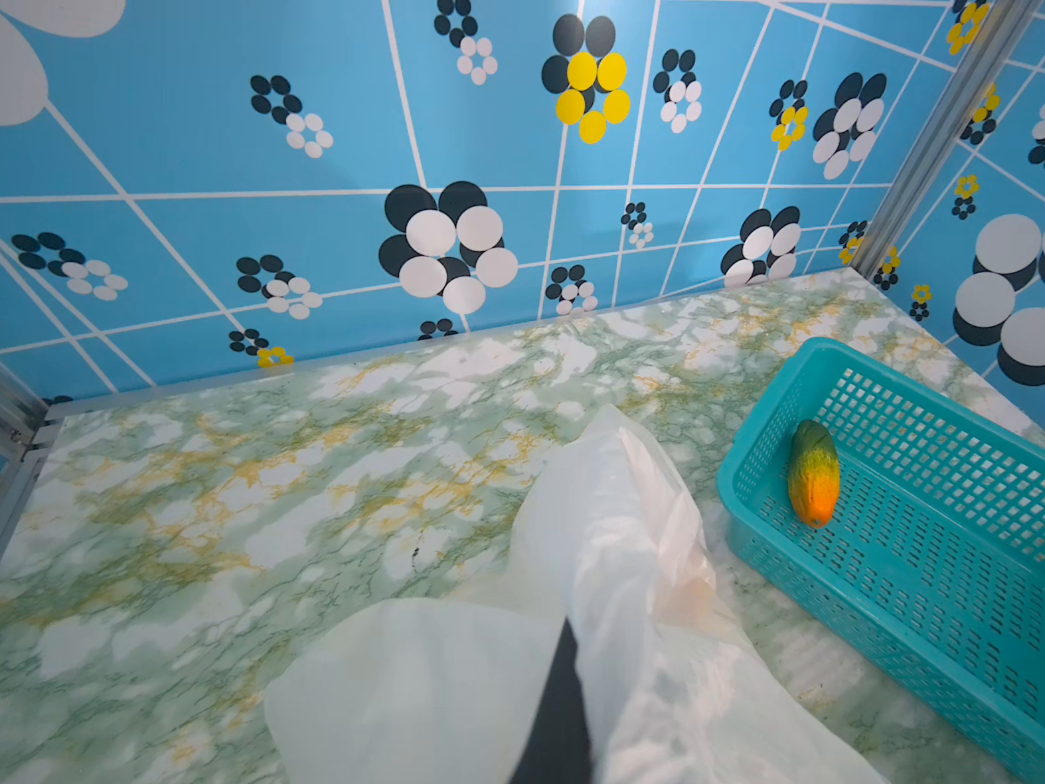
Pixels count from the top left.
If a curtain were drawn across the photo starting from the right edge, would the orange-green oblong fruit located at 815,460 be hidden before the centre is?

Yes

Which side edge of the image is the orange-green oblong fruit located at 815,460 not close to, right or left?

Left

